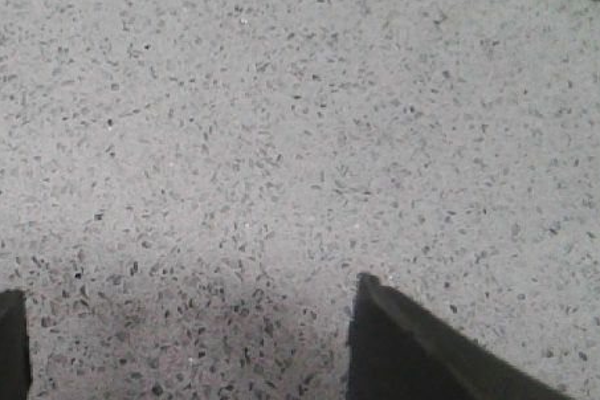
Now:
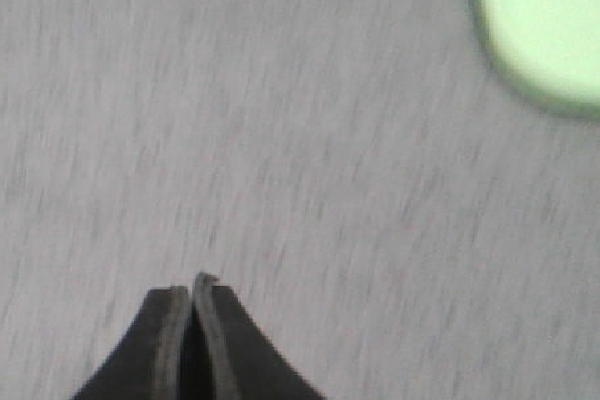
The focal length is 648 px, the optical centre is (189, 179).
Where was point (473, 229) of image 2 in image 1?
[484, 127]
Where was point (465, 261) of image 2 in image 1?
[472, 162]
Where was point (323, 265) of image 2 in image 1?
[324, 166]
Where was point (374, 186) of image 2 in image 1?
[384, 78]
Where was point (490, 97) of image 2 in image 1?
out of view
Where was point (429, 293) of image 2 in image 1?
[430, 196]
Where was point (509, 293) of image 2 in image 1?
[512, 196]
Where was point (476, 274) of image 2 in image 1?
[481, 176]
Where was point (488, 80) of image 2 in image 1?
out of view
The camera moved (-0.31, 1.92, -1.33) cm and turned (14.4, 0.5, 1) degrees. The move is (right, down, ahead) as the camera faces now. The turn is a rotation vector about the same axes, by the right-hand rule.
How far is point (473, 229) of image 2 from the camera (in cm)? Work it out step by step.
In image 1: (484, 127)
Lens distortion: small
Corrected for the turn = (484, 127) rotated by (-14.4, -0.5, -1) degrees = (481, 286)
Parallax in y = 286 − 229 = 57 px
Pixels from centre = 286 − 179 = 107 px
Depth = (focal length × move down − pixels from centre × move ahead) ÷ parallax = (648 × 1.92 − 107 × (-1.33)) ÷ 57 = (1244.16 − (-142.31)) ÷ 57 = 1386.47 ÷ 57 = 24.3 cm
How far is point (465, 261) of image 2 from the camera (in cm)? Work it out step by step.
In image 1: (472, 162)
Lens distortion: small
Corrected for the turn = (472, 162) rotated by (-14.4, -0.5, -1) degrees = (473, 322)
Parallax in y = 322 − 261 = 61 px
Pixels from centre = 322 − 179 = 143 px
Depth = (focal length × move down − pixels from centre × move ahead) ÷ parallax = (648 × 1.92 − 143 × (-1.33)) ÷ 61 = (1244.16 − (-190.19)) ÷ 61 = 1434.35 ÷ 61 = 23.5 cm
